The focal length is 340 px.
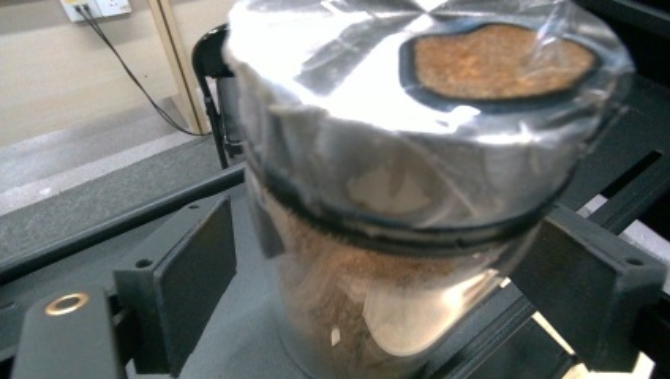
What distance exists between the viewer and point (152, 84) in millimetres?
1384

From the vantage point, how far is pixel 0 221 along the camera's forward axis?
1200 millimetres

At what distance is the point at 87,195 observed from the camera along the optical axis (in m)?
1.292

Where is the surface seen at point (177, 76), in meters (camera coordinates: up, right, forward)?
(0.448, -0.622, 1.348)

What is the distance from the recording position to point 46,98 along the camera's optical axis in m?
1.195

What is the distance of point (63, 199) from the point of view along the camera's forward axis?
4.177 ft

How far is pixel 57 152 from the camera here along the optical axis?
1.423 metres

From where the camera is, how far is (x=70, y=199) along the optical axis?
1274 millimetres

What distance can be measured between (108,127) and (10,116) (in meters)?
0.395

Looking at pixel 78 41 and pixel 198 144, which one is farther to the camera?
pixel 198 144

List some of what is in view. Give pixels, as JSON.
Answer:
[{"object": "glass jar", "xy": [395, 196]}]

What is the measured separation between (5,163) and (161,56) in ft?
2.514

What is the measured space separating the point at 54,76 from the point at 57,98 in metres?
0.083

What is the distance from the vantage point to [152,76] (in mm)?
1364

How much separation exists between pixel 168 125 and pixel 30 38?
1.862 ft

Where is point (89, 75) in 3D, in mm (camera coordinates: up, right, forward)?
(417, -891, 1232)
